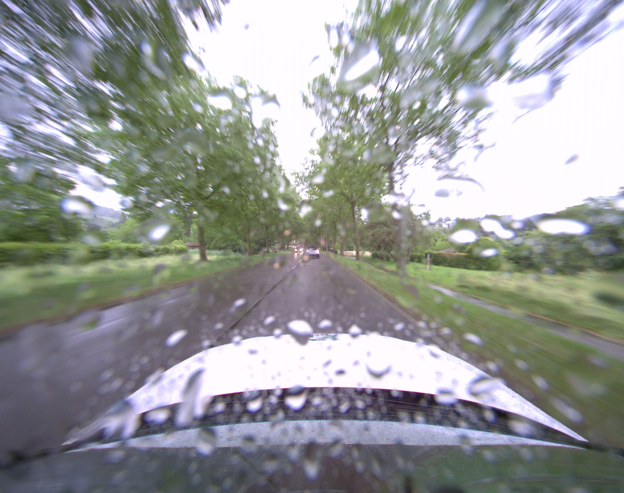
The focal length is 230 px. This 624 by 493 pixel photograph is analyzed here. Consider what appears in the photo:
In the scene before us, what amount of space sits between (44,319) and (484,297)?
58.1 feet

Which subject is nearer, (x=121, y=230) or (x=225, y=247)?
(x=225, y=247)

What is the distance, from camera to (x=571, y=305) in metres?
9.45

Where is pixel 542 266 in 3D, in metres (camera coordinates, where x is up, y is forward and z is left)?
(-2.55, 28.49, -27.61)

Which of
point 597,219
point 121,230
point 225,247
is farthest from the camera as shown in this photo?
point 121,230

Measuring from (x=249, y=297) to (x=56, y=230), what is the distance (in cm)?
3134

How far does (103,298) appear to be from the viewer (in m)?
6.39

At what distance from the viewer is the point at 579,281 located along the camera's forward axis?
50.3ft

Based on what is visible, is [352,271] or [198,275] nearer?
[198,275]

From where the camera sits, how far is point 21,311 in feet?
15.8

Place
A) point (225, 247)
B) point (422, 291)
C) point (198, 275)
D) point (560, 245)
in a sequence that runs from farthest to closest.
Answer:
point (225, 247), point (560, 245), point (198, 275), point (422, 291)

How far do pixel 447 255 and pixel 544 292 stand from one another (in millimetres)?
26684

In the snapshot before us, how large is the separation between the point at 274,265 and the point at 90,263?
1972cm

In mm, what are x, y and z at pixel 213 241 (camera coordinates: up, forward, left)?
(821, 56574, 24844)

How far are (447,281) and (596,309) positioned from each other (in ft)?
33.3

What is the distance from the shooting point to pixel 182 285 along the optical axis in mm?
9348

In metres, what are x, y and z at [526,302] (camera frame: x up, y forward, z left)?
(-2.74, 11.37, -10.24)

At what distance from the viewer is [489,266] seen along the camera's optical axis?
92.6 feet

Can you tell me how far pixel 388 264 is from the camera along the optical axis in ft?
122

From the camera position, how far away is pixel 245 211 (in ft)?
78.5

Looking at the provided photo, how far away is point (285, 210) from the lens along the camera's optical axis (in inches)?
1475

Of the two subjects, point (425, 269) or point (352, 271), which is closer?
point (352, 271)

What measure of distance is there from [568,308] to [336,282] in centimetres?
974
